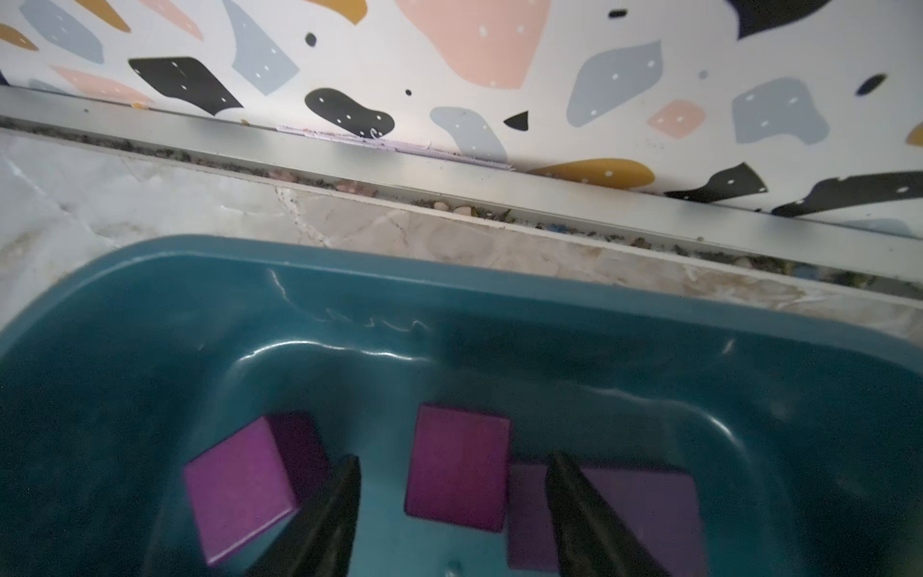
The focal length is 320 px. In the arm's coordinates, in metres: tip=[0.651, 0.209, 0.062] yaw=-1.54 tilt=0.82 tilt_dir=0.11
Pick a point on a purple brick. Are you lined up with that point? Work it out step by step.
Purple brick: pixel (456, 466)
Where the gripper would land if lowered vertically: (458, 469)
Error right in the image ~ -0.001 m
Error up in the image ~ 0.001 m
Image right, in the arm's axes = (cos(yaw), sin(yaw)) = (cos(-1.54), sin(-1.54)) = (0.031, -1.000)
Image up, in the arm's axes = (-sin(yaw), cos(yaw)) = (1.000, 0.031)
Move = error right * image right + error up * image up = -0.001 * (0.031, -1.000) + 0.001 * (1.000, 0.031) = (0.001, 0.001) m
Target = tip + move = (0.651, 0.209) + (0.001, 0.001) = (0.652, 0.210) m
Length of the move = sqrt(0.001**2 + 0.001**2) = 0.001 m
Lined up (within 0.02 m)? 0.001 < 0.02, so yes
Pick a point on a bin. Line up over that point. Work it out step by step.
Bin: pixel (499, 299)
Where the gripper would land if lowered vertically: (458, 469)
Error right in the image ~ 0.012 m
Error up in the image ~ 0.039 m
Image right, in the arm's axes = (cos(yaw), sin(yaw)) = (cos(-1.54), sin(-1.54)) = (0.031, -1.000)
Image up, in the arm's axes = (-sin(yaw), cos(yaw)) = (1.000, 0.031)
Move = error right * image right + error up * image up = 0.012 * (0.031, -1.000) + 0.039 * (1.000, 0.031) = (0.039, -0.011) m
Target = tip + move = (0.651, 0.209) + (0.039, -0.011) = (0.690, 0.198) m
Length of the move = sqrt(0.039**2 + (-0.011)**2) = 0.041 m
Lined up before moving (within 0.02 m)? 0.041 >= 0.02, so no
